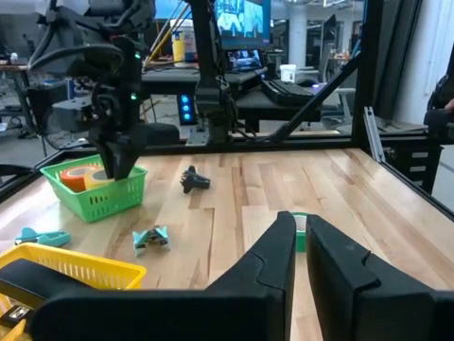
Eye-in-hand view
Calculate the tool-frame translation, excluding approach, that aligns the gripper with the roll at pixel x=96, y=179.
The in-plane displacement from the gripper axis to the roll at pixel x=96, y=179 amounts to 27.5 cm left and 10.8 cm down.
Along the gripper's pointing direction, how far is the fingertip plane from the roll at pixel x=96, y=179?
In the gripper's forward direction, the gap from the tips to the roll at pixel x=96, y=179 measures 32.8 cm.
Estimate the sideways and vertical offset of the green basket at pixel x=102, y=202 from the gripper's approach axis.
Aligning the claw with the green basket at pixel x=102, y=202 in the gripper's frame takes 26.2 cm left and 13.8 cm down.
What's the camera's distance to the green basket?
The photo places the green basket at a depth of 45.1 cm.
